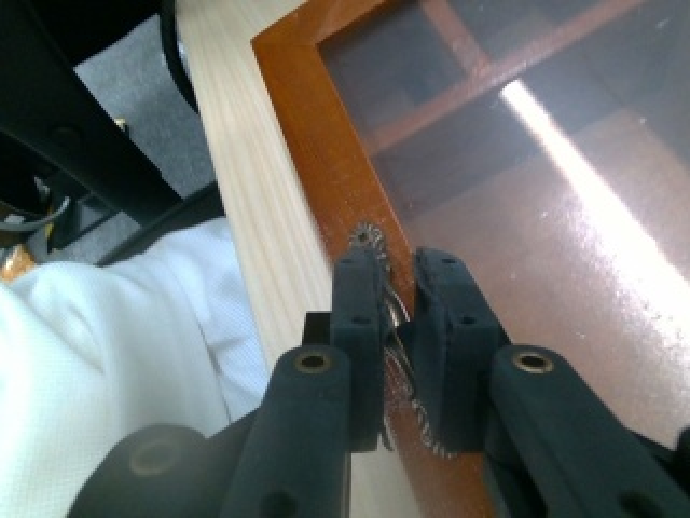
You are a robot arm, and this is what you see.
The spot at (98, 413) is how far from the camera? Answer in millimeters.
~243 mm
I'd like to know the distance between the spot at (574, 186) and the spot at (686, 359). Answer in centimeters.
~7 cm
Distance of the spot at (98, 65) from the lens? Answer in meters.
~1.75 m
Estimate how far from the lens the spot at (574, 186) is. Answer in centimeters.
~18 cm
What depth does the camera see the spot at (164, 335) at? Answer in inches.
~11 in
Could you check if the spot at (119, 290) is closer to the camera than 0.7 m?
yes
